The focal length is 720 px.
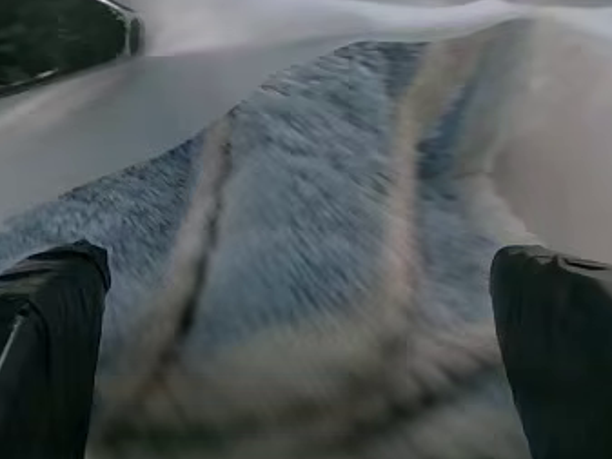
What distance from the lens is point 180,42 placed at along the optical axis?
4.04 inches

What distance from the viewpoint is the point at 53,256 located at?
0.297ft

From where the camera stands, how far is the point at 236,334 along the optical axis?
0.330 feet

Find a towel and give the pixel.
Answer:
(304, 367)

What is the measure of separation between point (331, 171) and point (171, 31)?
3.2cm

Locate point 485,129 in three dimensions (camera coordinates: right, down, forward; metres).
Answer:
(0.030, -0.017, 0.126)

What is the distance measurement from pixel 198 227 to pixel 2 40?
1.51 inches

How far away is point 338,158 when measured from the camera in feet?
0.362

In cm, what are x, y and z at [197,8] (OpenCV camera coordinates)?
(-1.6, -3.3, 10.5)

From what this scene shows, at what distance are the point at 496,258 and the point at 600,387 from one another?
0.025 meters

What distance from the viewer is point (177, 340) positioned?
0.334ft

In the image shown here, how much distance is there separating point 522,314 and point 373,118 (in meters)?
0.038

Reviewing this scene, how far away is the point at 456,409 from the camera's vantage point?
0.099 meters

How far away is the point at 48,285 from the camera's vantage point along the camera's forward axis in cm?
7.7

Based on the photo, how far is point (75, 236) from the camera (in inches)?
4.38
